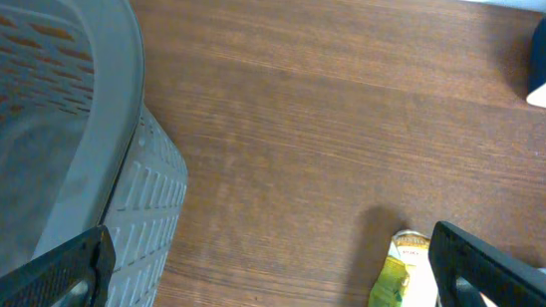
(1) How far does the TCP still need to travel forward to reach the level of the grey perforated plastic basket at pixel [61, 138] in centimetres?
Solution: about 26.7 cm
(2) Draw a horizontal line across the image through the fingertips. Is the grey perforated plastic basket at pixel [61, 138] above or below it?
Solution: above
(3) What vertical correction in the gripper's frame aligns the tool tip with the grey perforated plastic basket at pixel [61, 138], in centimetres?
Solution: 10.6 cm down
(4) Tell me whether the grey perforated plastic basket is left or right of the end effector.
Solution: left
